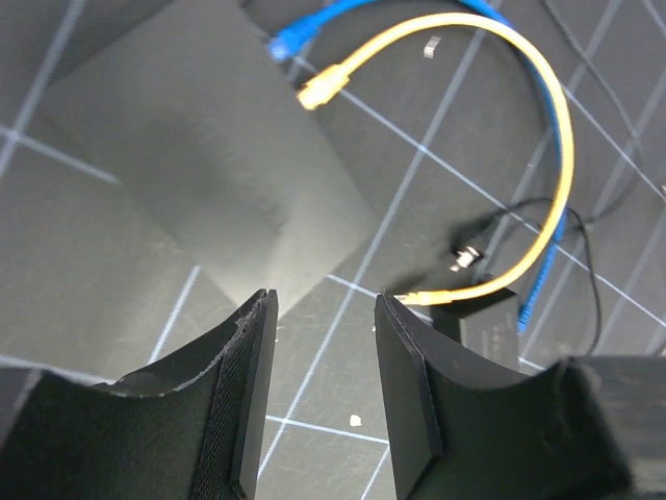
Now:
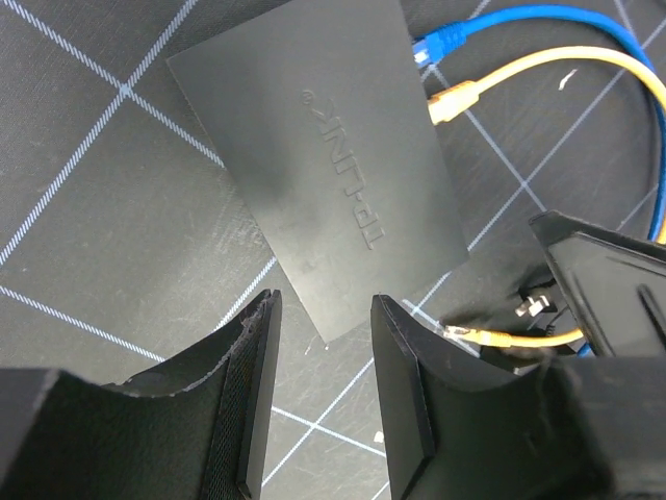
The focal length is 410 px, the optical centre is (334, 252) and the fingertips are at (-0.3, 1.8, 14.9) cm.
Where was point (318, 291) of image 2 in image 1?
[240, 283]
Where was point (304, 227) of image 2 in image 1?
[210, 225]
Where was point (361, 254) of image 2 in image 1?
[272, 240]
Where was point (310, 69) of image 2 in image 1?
[174, 82]
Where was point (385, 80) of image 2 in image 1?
[248, 79]
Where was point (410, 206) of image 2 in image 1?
[307, 187]
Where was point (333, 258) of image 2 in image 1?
[246, 248]
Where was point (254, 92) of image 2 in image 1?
[127, 111]
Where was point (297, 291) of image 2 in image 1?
[224, 289]
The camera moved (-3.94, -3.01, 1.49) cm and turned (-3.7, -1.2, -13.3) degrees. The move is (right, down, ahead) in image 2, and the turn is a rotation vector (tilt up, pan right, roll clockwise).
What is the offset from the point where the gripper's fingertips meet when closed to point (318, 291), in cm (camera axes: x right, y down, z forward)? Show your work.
In image 1: (240, 283)
Lens distortion: small
With the camera's turn undone = (240, 283) rotated by (3.7, 1.2, 13.3) degrees = (247, 235)
Shift in x = 247 - 318 = -71 px
Pixels from centre = 247 - 334 = -87 px
Depth = (focal length * move right - pixels from centre * move ahead) / shift = (410 * (-3.94) - (-87) * 1.49) / (-71) = (-1615.4 - (-129.63)) / (-71) = -1485.77 / (-71) = 20.9 cm
Right of the camera = (x - centre x) * depth / focal length = (318 - 334) * 20.9 / 410 = -0.8 cm
Down from the camera = (y - centre y) * depth / focal length = (291 - 252) * 20.9 / 410 = 2.0 cm
Offset = (right, down, depth) - fingertips = (-0.8, 2.0, 20.9) - (-0.3, 1.8, 14.9) = (-0.5, 0.2, 6.0) cm
Between the fingers? no
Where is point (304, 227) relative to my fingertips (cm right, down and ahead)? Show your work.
In image 1: (210, 225)
Lens distortion: small
With the camera's turn undone = (210, 225) rotated by (3.7, 1.2, 13.3) degrees = (231, 172)
Shift in x = 231 - 304 = -73 px
Pixels from centre = 231 - 334 = -103 px
Depth = (focal length * move right - pixels from centre * move ahead) / shift = (410 * (-3.94) - (-103) * 1.49) / (-73) = (-1615.4 - (-153.47)) / (-73) = -1461.93 / (-73) = 20.0 cm
Right of the camera = (x - centre x) * depth / focal length = (304 - 334) * 20.0 / 410 = -1.5 cm
Down from the camera = (y - centre y) * depth / focal length = (227 - 252) * 20.0 / 410 = -1.2 cm
Offset = (right, down, depth) - fingertips = (-1.5, -1.2, 20.0) - (-0.3, 1.8, 14.9) = (-1.2, -3.0, 5.1) cm
Between the fingers? no
